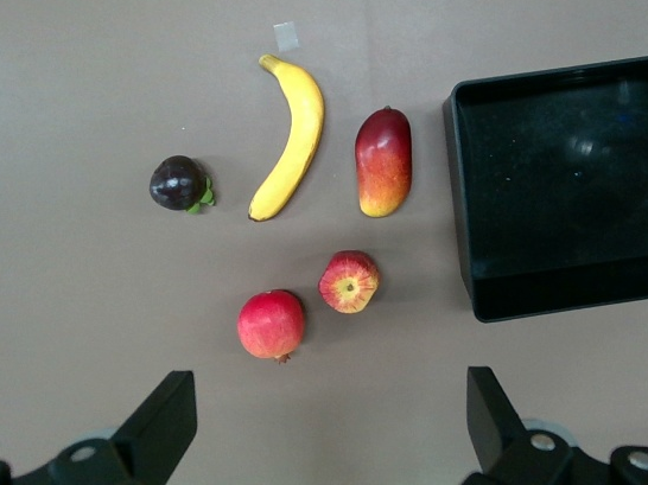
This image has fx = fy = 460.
- Tell me if the apple located at (350, 280) is up or down from the box located at (595, 171) in this photo.
= down
- For the box located at (595, 171) to reach the banana located at (303, 94), which vertical direction in the image does it need to move?
= up
- In the wrist camera image, does the box located at (595, 171) need to be moved right or left to be at the apple located at (350, 280)?
= left
- If the robot picked up the box located at (595, 171), which horizontal direction would it need to carry it to reach the banana located at (303, 94)?
= left
